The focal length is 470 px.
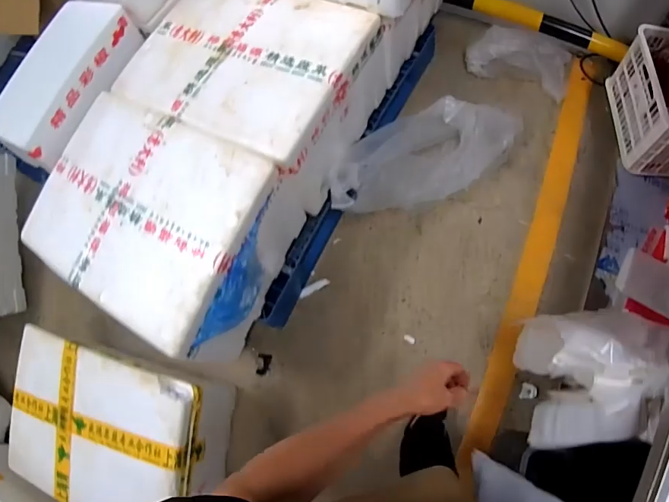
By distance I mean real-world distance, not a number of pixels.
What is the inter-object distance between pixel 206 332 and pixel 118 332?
1.908ft

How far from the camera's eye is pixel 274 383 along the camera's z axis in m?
1.34

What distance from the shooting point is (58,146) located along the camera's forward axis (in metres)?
1.06

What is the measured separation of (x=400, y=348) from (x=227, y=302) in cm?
57.6

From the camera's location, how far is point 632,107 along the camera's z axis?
1.08 meters

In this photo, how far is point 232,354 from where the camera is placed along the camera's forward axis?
121.7 cm

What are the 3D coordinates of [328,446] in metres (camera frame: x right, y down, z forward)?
(-0.012, 0.197, 0.447)

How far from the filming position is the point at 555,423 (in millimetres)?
719

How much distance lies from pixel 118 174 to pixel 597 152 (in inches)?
56.27

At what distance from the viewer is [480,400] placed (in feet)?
4.06

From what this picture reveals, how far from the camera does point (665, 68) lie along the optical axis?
3.475ft

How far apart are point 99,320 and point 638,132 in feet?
5.63

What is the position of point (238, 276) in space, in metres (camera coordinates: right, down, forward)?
(-0.201, 0.053, 0.964)

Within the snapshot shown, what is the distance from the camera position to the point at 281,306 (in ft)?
4.22

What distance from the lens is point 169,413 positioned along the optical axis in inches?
39.94

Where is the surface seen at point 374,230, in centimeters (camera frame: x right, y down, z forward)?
(12.5, -6.4, 144.8)
